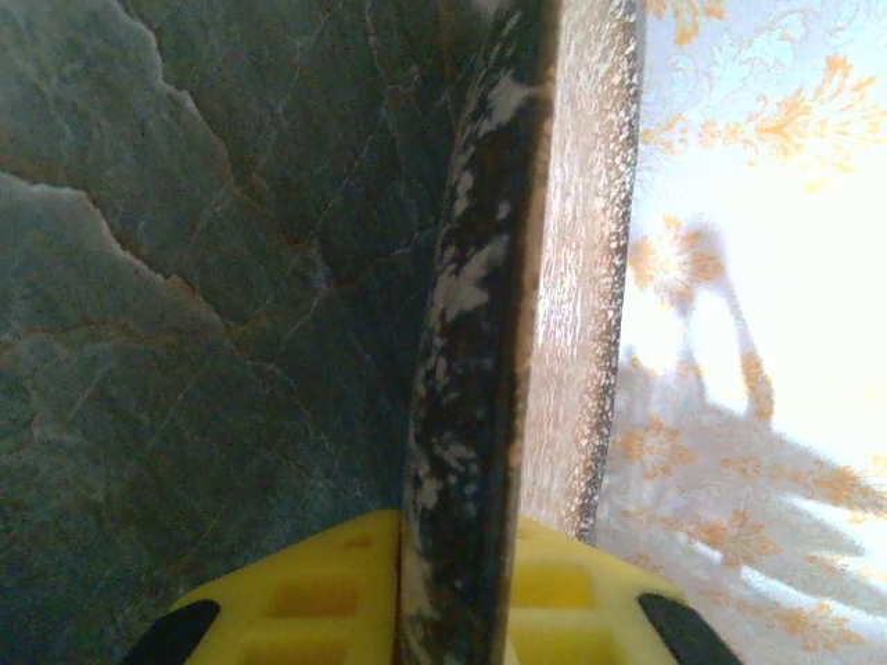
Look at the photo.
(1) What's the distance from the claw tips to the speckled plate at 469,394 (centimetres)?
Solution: Around 4.5cm.
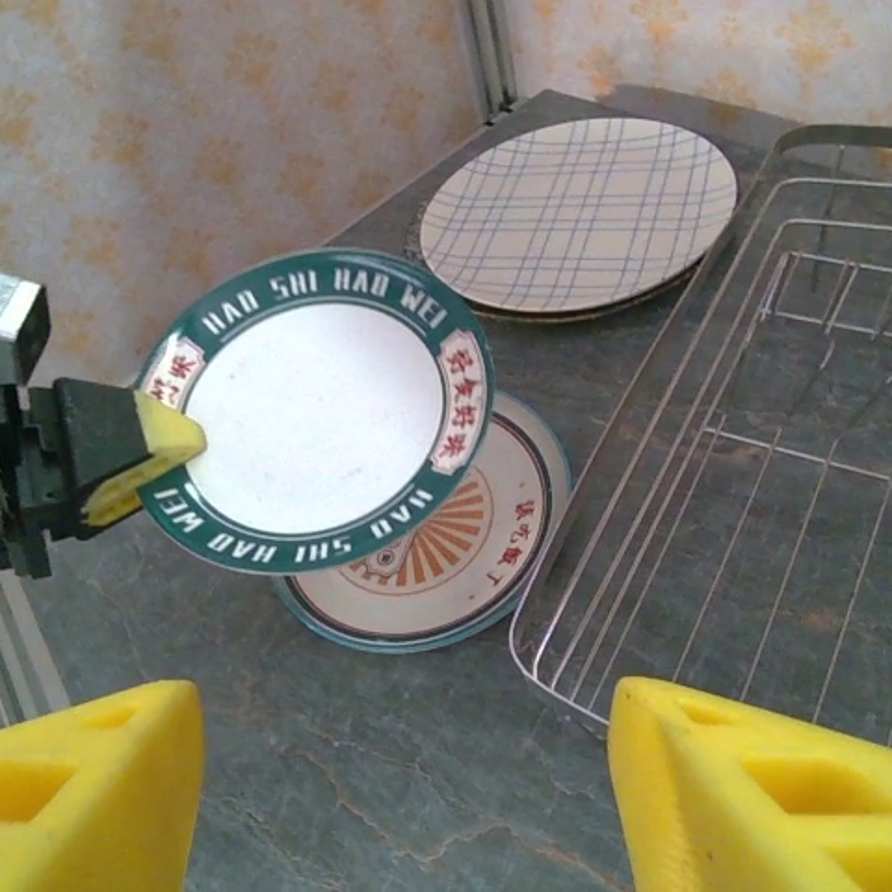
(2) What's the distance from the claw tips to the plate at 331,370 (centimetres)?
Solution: Around 29.0cm.
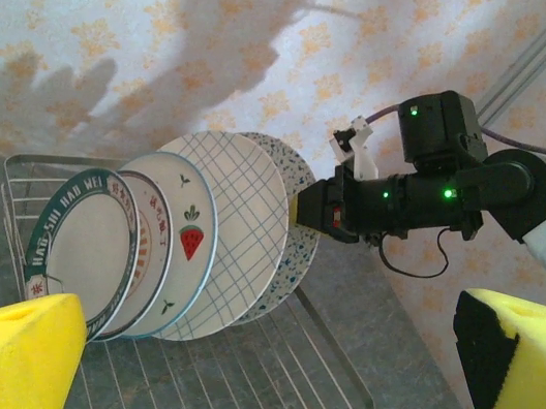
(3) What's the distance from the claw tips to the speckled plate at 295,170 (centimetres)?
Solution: Around 41.7cm.
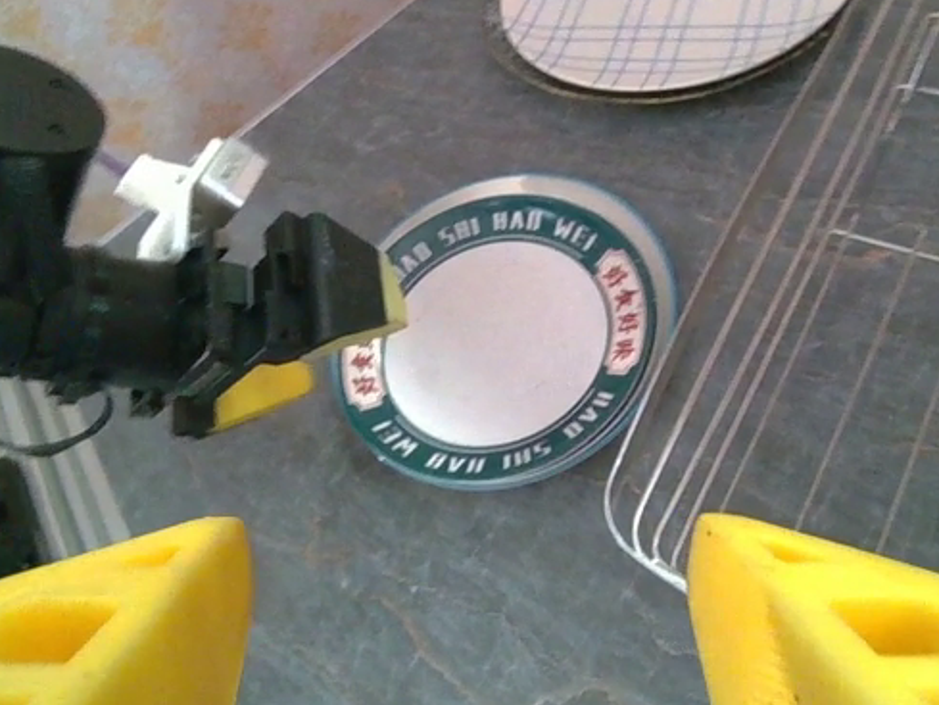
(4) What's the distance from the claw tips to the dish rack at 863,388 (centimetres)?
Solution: Around 33.3cm.
